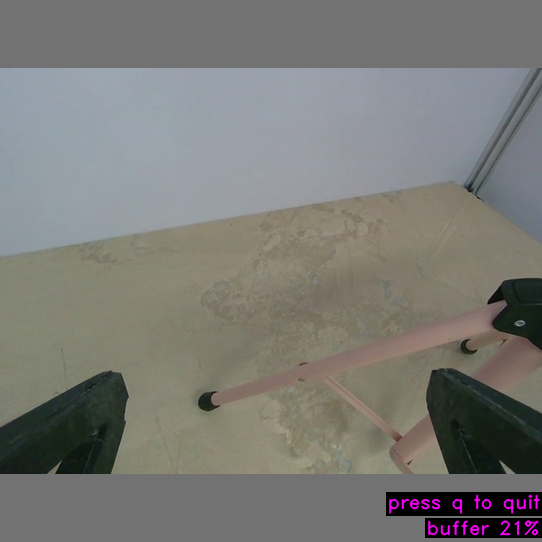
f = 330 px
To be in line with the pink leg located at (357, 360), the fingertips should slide 5.4 cm to the right.
